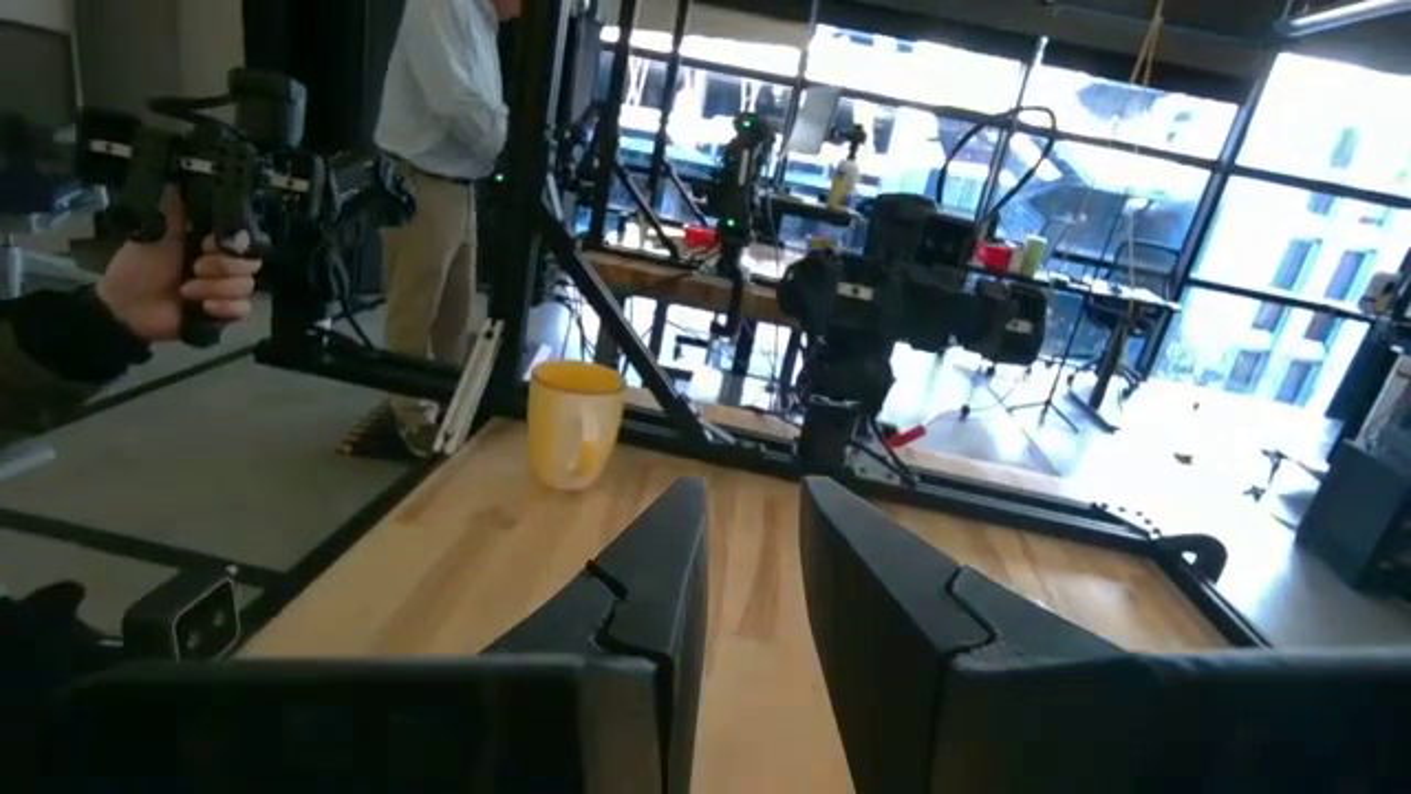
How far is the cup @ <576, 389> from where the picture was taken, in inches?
Around 26.2 in
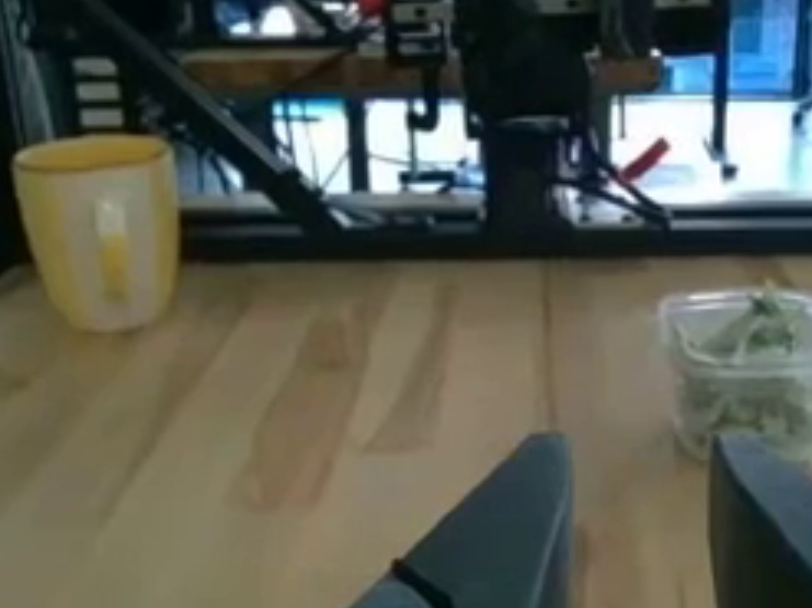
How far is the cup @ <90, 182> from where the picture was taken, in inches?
Around 22.9 in
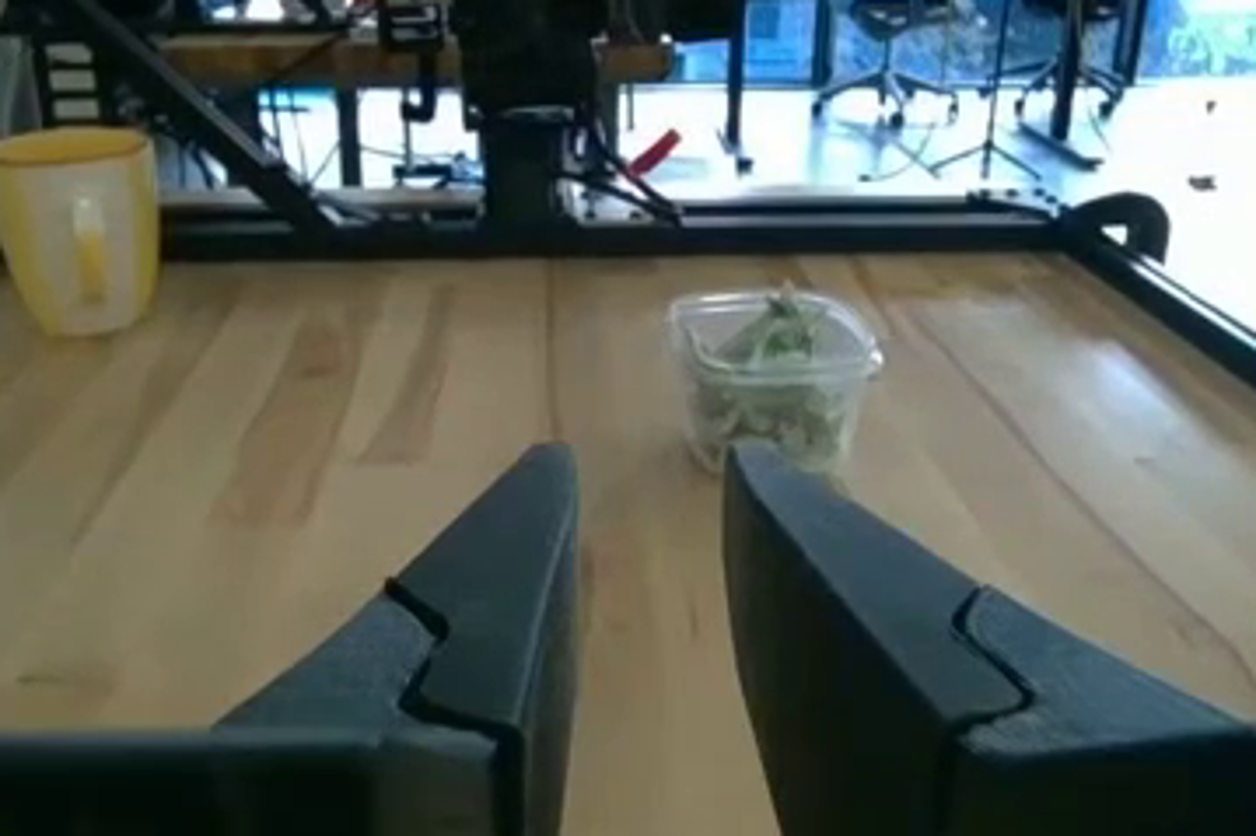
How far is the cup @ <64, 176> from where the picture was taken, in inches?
Around 23.0 in
